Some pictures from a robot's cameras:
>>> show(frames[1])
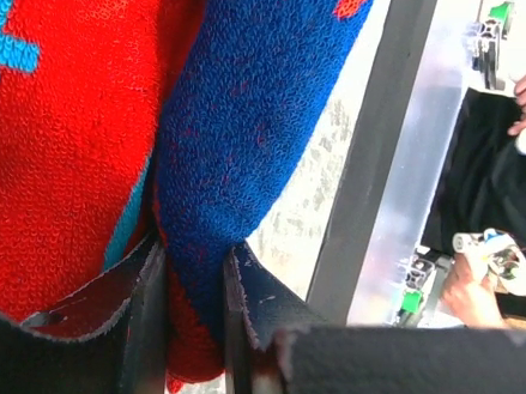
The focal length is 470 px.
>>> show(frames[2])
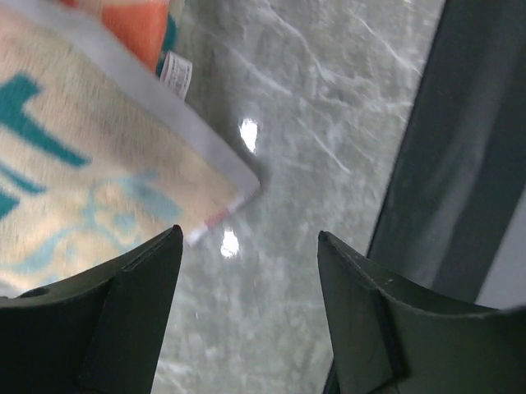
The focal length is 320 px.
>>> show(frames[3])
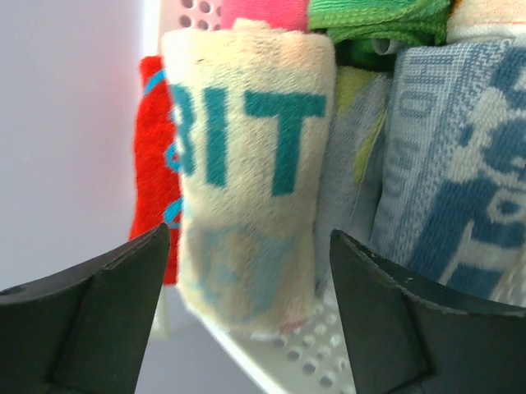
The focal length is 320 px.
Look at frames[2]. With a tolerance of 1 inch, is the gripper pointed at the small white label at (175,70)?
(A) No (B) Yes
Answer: (A)
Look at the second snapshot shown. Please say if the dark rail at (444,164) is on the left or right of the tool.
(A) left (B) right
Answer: (B)
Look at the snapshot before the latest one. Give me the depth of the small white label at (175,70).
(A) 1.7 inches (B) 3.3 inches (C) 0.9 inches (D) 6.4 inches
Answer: (D)
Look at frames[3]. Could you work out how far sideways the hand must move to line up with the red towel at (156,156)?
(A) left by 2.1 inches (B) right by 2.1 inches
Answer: (A)
